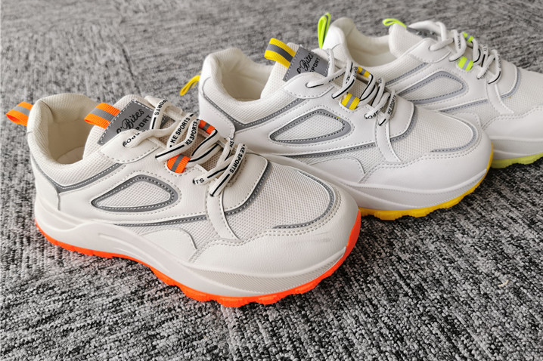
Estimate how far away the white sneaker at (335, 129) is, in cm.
41.2
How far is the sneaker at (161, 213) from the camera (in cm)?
34.4
